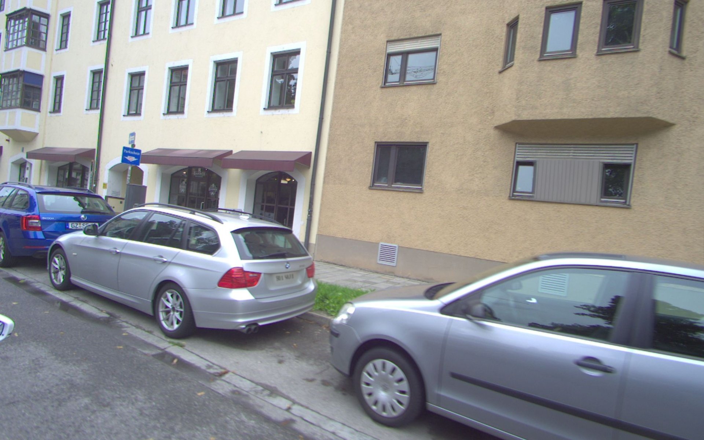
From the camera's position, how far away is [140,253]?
4.38 meters

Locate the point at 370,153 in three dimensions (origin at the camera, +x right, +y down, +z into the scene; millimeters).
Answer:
(470, -2088, 10267)

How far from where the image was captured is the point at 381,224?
10.0 m

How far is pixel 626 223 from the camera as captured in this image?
294 inches

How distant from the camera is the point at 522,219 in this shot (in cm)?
838

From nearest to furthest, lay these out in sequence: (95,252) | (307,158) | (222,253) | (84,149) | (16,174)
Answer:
(222,253) → (95,252) → (307,158) → (84,149) → (16,174)

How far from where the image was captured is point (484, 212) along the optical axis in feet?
28.8

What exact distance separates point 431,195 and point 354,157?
8.38 ft

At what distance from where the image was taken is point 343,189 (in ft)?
34.9

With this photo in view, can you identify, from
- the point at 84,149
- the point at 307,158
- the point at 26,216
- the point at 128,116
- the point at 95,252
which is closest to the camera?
the point at 95,252

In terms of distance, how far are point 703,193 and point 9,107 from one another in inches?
1147

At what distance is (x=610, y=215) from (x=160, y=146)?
50.6 feet

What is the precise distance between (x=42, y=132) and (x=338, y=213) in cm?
1902

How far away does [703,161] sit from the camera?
22.8 feet

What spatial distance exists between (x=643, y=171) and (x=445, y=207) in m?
4.06

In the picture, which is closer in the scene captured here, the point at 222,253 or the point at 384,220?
the point at 222,253

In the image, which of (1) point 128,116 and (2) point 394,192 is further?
(1) point 128,116

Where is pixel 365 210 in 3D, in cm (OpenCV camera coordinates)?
(34, -54, 1026)

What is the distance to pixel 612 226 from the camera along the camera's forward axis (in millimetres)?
7591

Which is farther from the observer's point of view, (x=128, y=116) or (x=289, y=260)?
(x=128, y=116)

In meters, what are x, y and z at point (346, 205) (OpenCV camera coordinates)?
(-0.21, -0.68, 10.55)

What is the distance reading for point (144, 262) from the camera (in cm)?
429

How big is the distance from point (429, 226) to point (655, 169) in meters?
4.74
